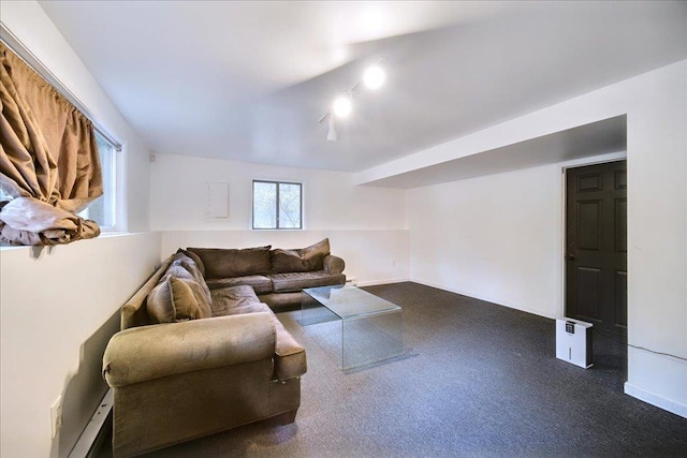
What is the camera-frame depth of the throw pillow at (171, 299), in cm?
161.1
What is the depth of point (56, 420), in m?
1.210
